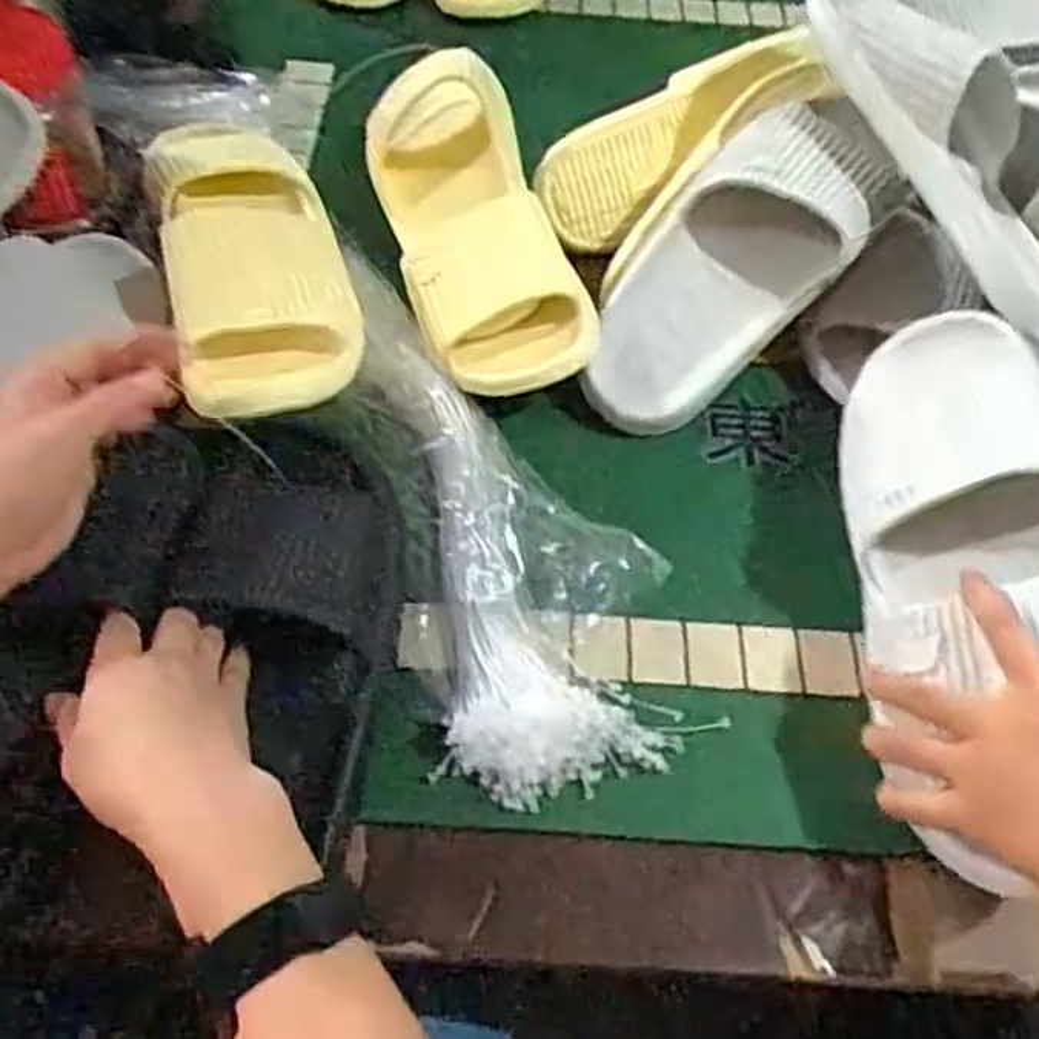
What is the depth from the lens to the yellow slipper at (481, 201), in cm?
68.0
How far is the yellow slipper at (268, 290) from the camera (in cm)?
65.1
